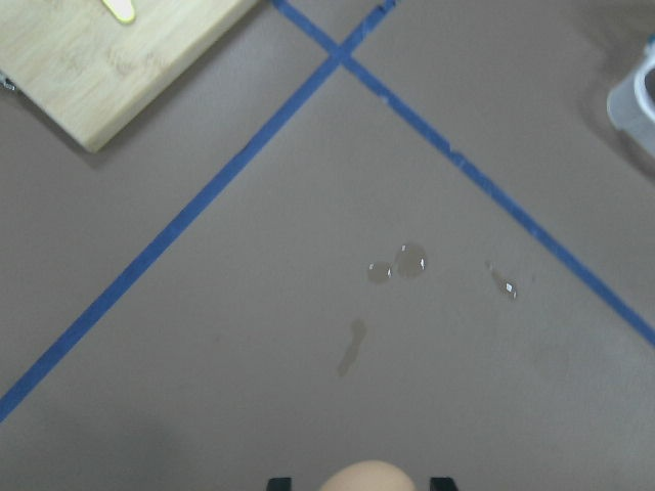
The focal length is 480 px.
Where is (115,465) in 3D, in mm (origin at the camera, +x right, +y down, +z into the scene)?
(-127, 130, 283)

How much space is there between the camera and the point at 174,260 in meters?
0.30

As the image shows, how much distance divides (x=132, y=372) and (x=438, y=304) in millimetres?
200

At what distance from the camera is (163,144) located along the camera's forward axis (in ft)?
1.02

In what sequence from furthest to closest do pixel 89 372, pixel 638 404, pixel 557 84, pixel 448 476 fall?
pixel 557 84 → pixel 638 404 → pixel 448 476 → pixel 89 372

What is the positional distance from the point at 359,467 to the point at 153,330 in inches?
6.14

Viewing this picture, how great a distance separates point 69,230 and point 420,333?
9.20 inches

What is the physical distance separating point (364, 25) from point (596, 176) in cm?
20.1

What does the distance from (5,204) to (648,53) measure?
0.46 meters

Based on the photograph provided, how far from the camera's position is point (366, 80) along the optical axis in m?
0.33

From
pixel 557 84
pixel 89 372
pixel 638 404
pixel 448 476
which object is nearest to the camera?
pixel 89 372

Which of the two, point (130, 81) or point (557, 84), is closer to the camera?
point (130, 81)

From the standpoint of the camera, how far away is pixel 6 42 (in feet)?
0.97

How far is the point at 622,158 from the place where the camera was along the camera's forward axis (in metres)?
0.35

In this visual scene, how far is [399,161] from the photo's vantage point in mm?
330

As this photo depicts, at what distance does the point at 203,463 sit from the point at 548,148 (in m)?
0.32

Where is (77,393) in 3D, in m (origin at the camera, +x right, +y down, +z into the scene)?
(-0.151, 0.087, 0.285)

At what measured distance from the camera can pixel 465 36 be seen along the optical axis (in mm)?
348

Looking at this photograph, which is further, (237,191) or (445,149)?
(445,149)

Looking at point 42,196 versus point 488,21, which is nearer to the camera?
point 42,196

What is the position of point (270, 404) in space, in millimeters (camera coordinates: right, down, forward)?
(-36, 98, 299)

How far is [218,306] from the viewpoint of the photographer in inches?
11.91

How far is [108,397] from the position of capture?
287 mm
